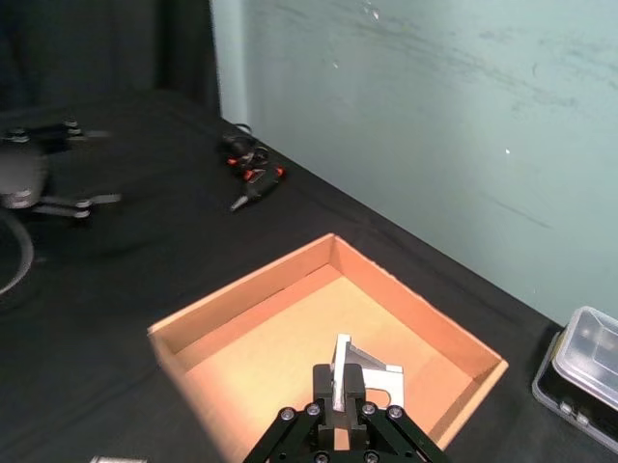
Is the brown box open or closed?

The brown box is open at the top.

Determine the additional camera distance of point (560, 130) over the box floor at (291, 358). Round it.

23 cm.

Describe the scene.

A shallow brown box sits on a black-covered surface beside a pale blue-green wall, with a black gripper reaching over it near a silvery-white bracket-like part. A black tool-like object with red accents lies near the wall, and a clear-lidded container is at the right edge. Part of some dark equipment with metallic pieces shows at the left.

